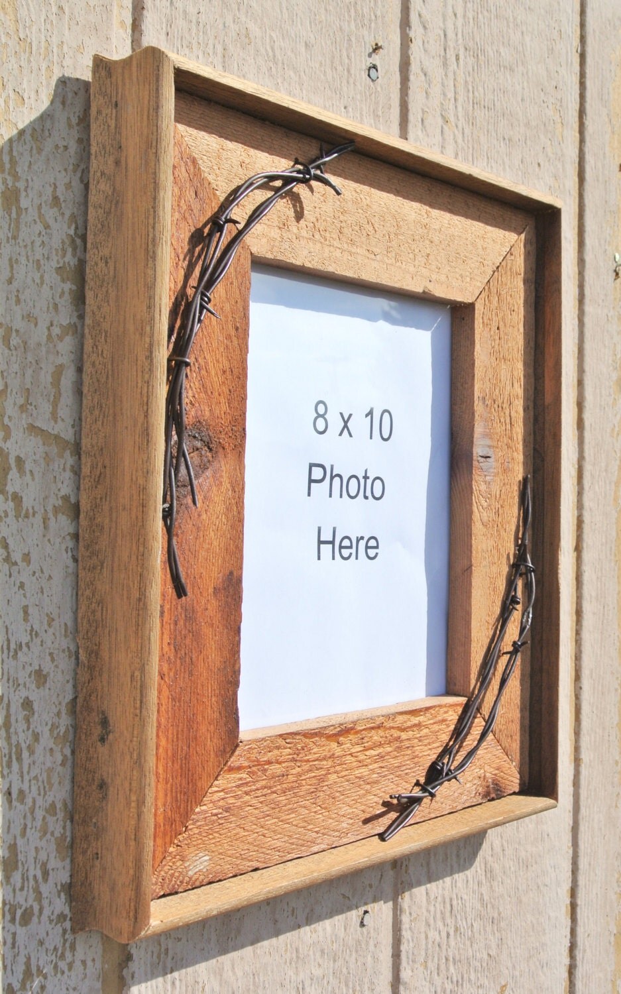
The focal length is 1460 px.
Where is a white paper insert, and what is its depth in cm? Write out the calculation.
Pixel: (362, 498)
Endpoints: (334, 713), (350, 287)
Apparent size = √((350 − 334)² + (713 − 287)²) = 426 px
Real size ≈ 24.7 cm
Depth = focal length × real size / apparent size = 1460 × 24.7 / 426 = 84.7 cm
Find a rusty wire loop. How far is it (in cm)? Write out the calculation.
Pixel: (198, 312)
Endpoints: (178, 594), (266, 173)
Apparent size = √((266 − 178)² + (594 − 173)²) = 430 px
Real size ≈ 22.1 cm
Depth = focal length × real size / apparent size = 1460 × 22.1 / 430 = 75.0 cm
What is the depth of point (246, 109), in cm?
77.1
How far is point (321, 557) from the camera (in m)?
0.835
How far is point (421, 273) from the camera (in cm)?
87.6
